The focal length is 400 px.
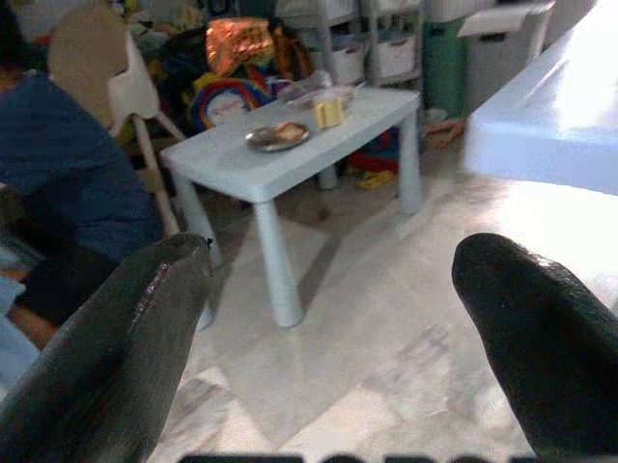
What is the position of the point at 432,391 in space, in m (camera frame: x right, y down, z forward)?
(0.278, 0.367, 0.903)

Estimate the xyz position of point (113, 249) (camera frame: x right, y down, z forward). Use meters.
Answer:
(-0.456, 0.039, 0.902)

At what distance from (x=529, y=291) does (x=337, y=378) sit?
941 mm

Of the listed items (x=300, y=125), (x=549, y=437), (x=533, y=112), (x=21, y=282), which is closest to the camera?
(x=549, y=437)

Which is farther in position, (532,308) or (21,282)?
(21,282)

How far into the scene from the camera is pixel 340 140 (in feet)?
3.451

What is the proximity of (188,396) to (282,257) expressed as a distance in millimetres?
412

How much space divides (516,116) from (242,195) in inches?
27.95

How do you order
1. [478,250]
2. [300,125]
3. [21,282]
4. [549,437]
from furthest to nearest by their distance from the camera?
1. [300,125]
2. [21,282]
3. [478,250]
4. [549,437]

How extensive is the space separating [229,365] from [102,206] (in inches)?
19.60

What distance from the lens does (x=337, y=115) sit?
1.135 m

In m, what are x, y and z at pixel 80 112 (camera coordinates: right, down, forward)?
(-0.522, -0.272, 0.883)

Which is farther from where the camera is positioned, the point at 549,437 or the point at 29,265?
the point at 29,265

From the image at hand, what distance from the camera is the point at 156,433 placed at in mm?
75

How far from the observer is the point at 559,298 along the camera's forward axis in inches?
2.74

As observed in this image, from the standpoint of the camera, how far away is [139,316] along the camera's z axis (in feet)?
0.211

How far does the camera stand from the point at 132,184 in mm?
950

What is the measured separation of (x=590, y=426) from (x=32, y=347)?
887 millimetres

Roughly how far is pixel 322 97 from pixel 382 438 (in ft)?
2.919

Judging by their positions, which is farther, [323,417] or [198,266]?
[323,417]

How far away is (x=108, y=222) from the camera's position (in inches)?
35.78

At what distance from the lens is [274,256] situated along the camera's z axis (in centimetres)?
101.2

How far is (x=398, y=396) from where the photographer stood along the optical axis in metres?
0.901
